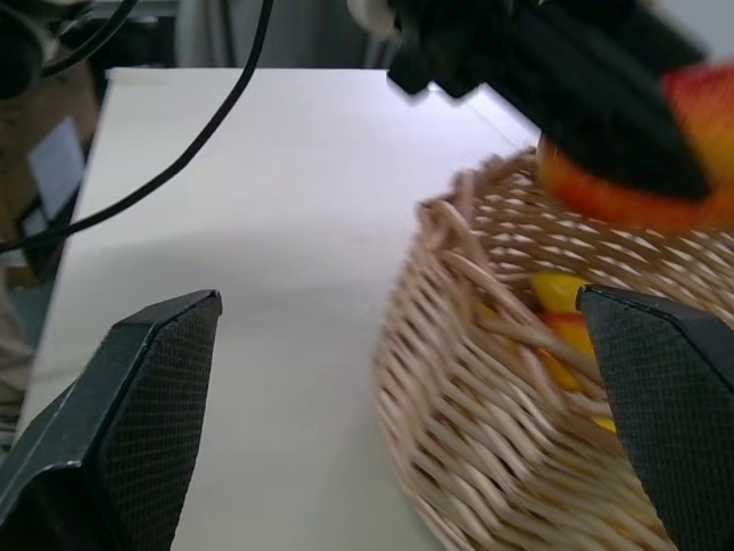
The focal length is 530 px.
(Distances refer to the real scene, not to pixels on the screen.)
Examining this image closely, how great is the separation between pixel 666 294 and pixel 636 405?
0.235 meters

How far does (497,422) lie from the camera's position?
0.159 m

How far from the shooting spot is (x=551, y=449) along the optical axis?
14.3 cm

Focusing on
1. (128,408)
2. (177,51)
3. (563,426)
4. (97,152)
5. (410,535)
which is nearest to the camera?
(128,408)

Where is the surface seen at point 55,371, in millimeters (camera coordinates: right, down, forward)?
(-151, 46, 247)

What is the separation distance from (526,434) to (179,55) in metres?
0.891

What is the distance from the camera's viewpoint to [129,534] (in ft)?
0.198

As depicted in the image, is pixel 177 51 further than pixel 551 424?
Yes

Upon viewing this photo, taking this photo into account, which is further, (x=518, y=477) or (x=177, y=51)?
(x=177, y=51)

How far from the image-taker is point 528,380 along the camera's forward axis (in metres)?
0.145

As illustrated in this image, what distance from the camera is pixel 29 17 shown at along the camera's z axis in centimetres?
23.2

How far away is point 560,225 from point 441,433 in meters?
0.147

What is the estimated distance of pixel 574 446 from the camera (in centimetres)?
13.9

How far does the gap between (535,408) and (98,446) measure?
11.9cm

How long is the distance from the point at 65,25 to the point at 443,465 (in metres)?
0.269

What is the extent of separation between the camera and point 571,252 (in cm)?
28.5

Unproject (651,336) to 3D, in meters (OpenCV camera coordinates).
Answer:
(0.043, 0.009, 0.079)

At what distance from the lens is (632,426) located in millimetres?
85

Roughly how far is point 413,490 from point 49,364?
0.605 ft

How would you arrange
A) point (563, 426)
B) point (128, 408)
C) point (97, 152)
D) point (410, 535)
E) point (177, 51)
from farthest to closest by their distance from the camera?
point (177, 51), point (97, 152), point (410, 535), point (563, 426), point (128, 408)

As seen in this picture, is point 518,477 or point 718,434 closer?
point 718,434

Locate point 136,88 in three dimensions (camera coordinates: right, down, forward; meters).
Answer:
(-0.239, -0.194, 0.534)

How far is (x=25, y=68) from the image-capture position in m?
0.242
